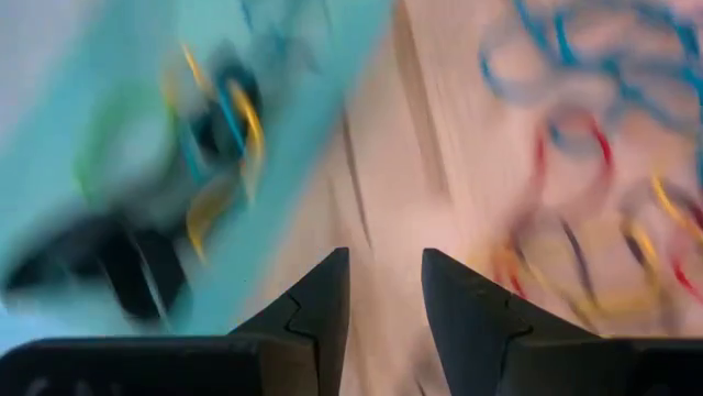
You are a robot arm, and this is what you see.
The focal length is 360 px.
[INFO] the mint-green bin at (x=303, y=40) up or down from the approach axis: up
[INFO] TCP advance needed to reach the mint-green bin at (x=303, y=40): 12 centimetres
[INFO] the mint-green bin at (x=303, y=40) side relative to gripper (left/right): left
